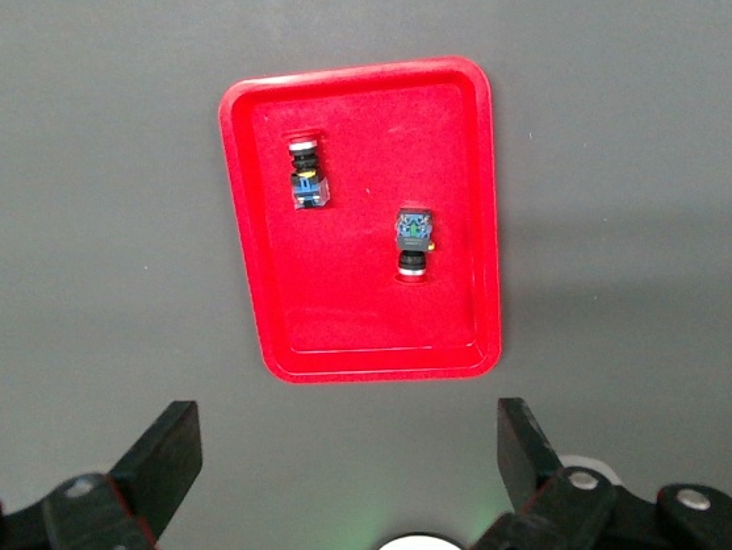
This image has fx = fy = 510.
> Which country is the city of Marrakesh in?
Marrakesh is in Morocco.
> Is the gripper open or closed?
The gripper is open.
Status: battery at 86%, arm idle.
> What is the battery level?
The battery is at 86%.
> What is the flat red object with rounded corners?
It is a shallow tray.
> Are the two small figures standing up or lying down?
Lying down.
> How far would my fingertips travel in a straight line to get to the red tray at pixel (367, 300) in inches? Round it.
16 inches
